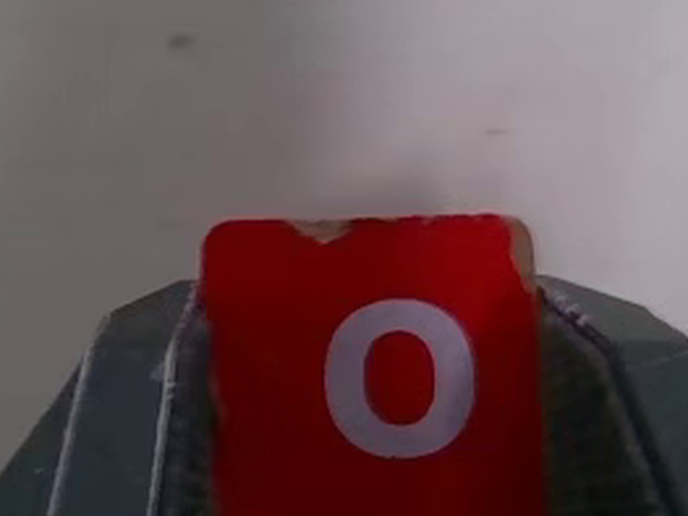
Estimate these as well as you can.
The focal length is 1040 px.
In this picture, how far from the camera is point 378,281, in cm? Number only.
9.5
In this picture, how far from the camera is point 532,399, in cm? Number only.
9.5
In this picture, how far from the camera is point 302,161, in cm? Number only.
12.3
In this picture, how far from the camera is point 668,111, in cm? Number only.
12.5
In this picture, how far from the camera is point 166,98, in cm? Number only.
12.4
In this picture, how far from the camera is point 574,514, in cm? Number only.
8.6
